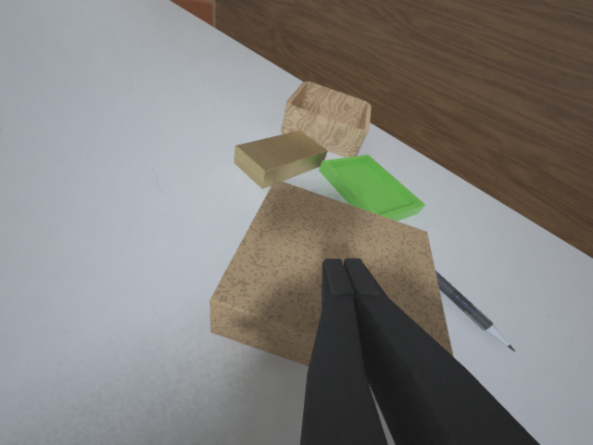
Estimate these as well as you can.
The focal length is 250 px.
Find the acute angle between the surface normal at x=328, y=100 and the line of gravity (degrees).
90°
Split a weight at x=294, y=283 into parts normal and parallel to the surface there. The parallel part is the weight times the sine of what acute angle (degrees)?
0°
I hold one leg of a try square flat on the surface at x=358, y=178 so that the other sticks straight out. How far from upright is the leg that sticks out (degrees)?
0°
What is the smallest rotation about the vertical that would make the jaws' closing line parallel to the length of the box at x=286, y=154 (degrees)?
44°
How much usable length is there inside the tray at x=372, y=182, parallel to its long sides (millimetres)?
83 millimetres
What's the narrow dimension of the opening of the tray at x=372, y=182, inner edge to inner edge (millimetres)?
62 millimetres
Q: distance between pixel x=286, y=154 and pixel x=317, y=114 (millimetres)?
83 millimetres
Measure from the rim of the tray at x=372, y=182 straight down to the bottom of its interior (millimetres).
8 millimetres
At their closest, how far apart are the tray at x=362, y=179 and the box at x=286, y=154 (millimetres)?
4 millimetres
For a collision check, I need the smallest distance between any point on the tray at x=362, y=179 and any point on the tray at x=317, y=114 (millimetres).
12 millimetres
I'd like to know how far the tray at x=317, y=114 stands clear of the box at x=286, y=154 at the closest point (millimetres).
14 millimetres
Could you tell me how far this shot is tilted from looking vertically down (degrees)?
45°
